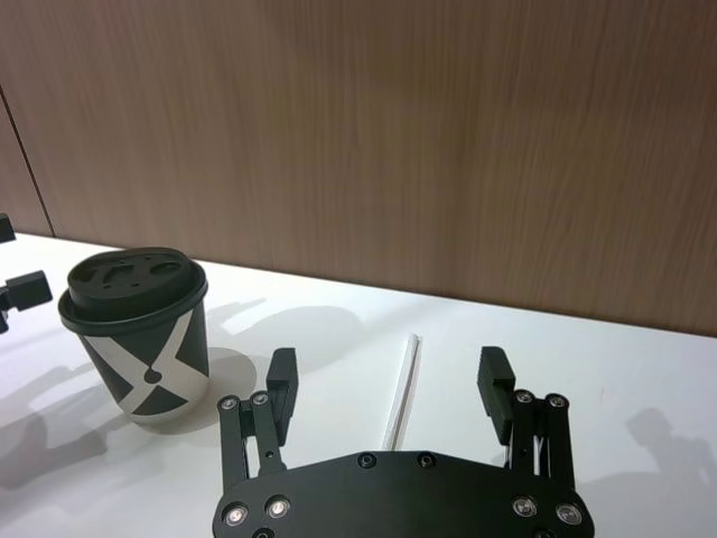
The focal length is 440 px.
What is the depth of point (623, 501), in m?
0.25
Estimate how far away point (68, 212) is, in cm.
57.8
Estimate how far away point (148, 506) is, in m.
0.25
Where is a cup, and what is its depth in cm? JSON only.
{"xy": [132, 307], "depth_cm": 25.6}
